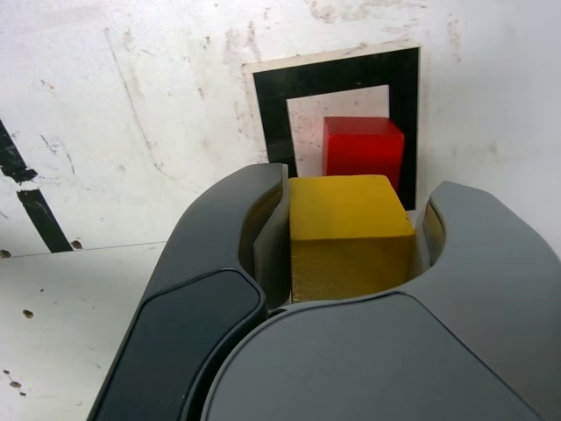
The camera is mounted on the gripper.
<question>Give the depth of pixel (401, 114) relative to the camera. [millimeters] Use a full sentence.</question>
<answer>The camera sees pixel (401, 114) at a depth of 213 millimeters.</answer>
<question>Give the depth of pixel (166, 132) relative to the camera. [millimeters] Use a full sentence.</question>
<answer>The camera sees pixel (166, 132) at a depth of 226 millimeters.</answer>
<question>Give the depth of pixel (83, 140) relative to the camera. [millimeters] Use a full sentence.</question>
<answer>The camera sees pixel (83, 140) at a depth of 231 millimeters.</answer>
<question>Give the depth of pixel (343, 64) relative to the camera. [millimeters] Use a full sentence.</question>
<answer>The camera sees pixel (343, 64) at a depth of 201 millimeters.</answer>
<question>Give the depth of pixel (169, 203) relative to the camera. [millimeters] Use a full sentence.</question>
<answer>The camera sees pixel (169, 203) at a depth of 252 millimeters.</answer>
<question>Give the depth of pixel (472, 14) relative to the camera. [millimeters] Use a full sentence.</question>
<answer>The camera sees pixel (472, 14) at a depth of 185 millimeters.</answer>
